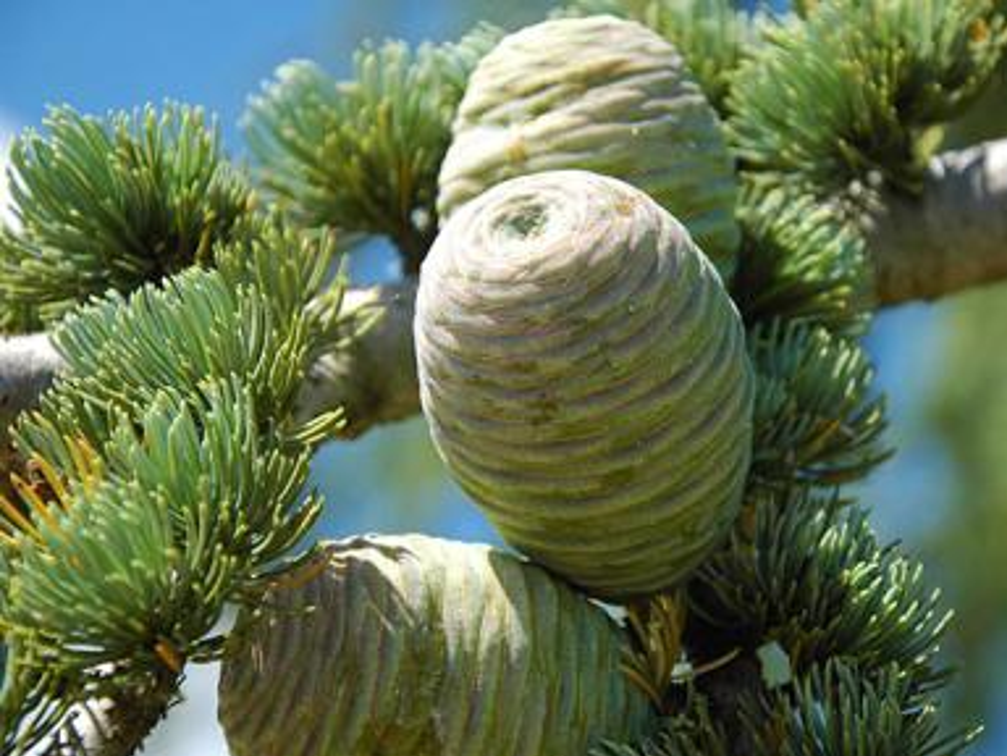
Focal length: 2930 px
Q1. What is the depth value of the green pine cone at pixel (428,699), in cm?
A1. 50.0 cm

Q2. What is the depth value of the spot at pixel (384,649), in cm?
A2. 49.8 cm

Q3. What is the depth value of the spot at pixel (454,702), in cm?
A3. 50.1 cm

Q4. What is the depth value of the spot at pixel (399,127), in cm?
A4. 63.8 cm

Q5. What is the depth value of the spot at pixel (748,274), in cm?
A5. 61.9 cm

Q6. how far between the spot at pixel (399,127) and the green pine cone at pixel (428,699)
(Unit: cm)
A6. 17.9 cm

